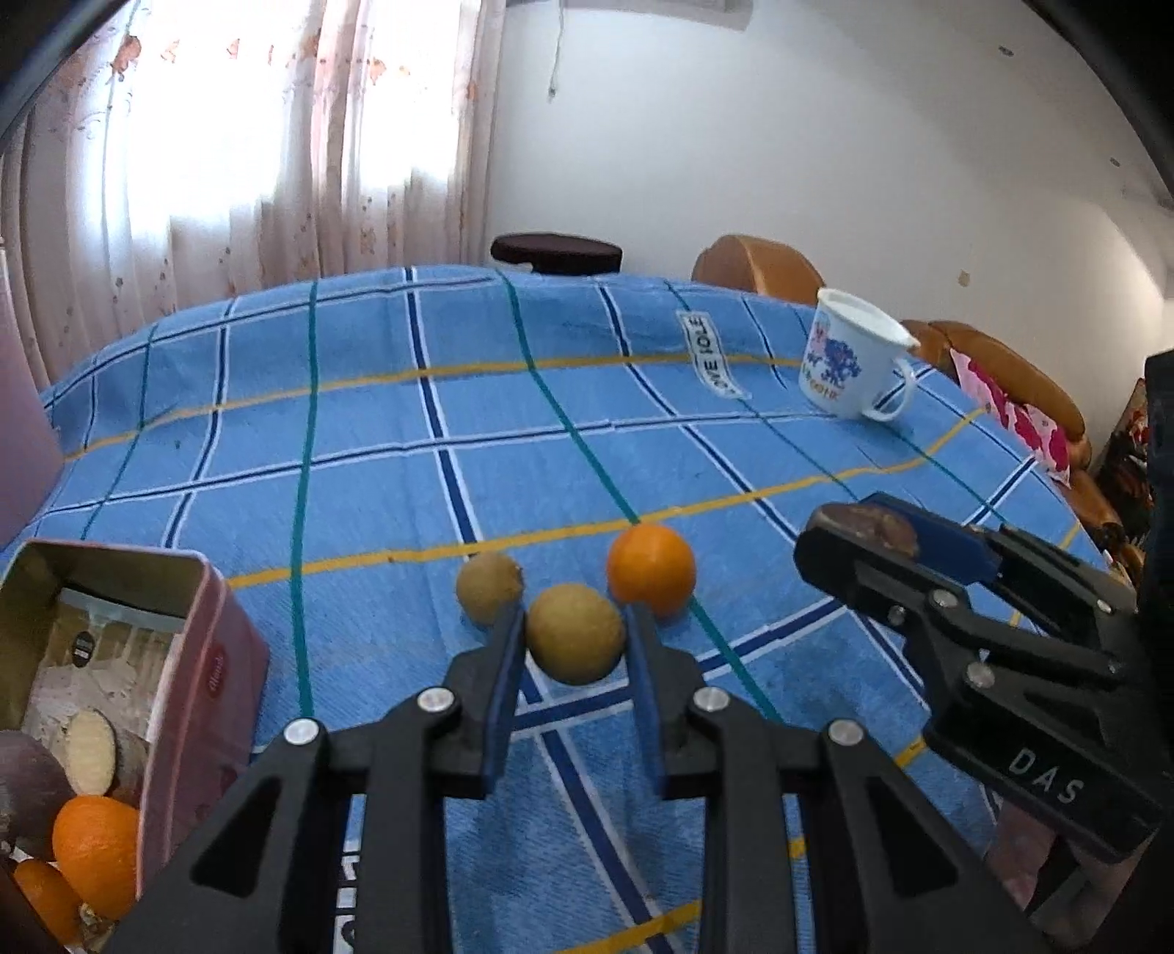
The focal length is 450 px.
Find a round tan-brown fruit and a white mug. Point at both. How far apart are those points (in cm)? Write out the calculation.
Round tan-brown fruit: at (572, 624), depth ≈ 10.8 cm
White mug: at (853, 343), depth ≈ 30.1 cm
Offset across the image ≈ 28.2 cm
Depth offset = 30.1 - 10.8 = 19.3 cm
Distance = sqrt(offset across the image^2 + depth offset^2) = sqrt(28.2^2 + 19.3^2) = 34.2 cm
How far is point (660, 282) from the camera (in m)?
0.371
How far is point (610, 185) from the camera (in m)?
1.912
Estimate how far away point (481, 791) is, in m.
0.065
